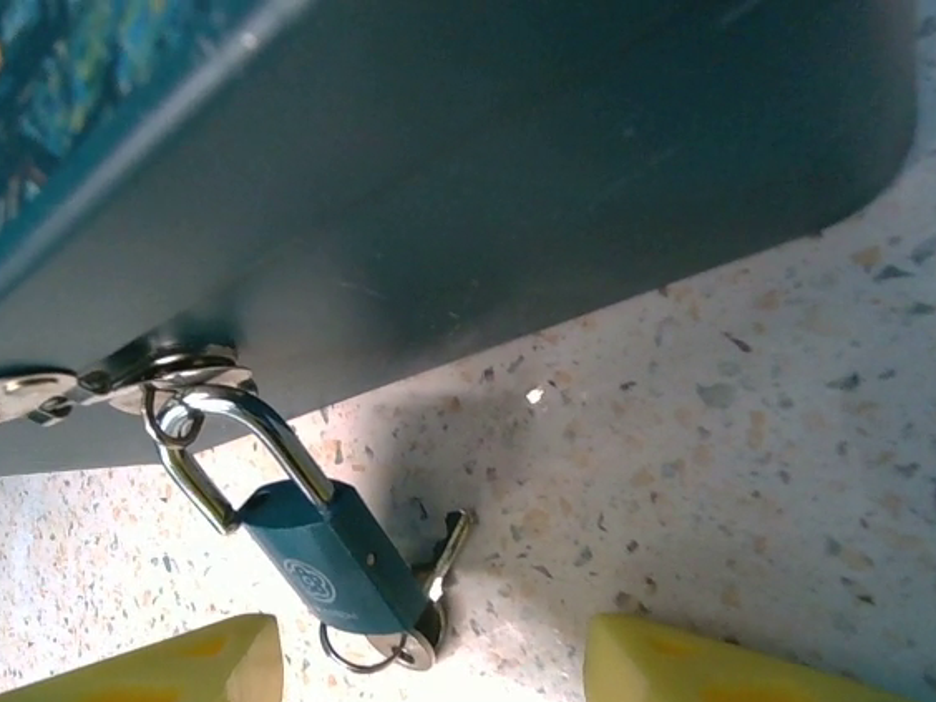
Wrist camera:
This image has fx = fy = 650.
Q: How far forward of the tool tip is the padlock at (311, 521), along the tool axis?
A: Roughly 0.7 centimetres
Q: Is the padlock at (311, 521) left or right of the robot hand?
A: Left
